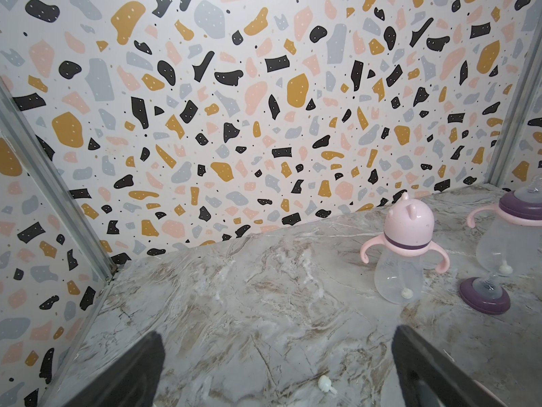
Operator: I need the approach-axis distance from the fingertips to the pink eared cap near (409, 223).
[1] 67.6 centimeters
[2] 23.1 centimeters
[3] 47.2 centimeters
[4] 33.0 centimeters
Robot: [2] 23.1 centimeters
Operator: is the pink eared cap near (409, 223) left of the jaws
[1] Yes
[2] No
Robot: [2] No
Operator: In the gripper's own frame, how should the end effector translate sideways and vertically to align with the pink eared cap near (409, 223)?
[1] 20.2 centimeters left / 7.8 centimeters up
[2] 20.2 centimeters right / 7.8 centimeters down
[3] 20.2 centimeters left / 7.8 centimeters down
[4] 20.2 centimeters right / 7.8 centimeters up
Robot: [2] 20.2 centimeters right / 7.8 centimeters down
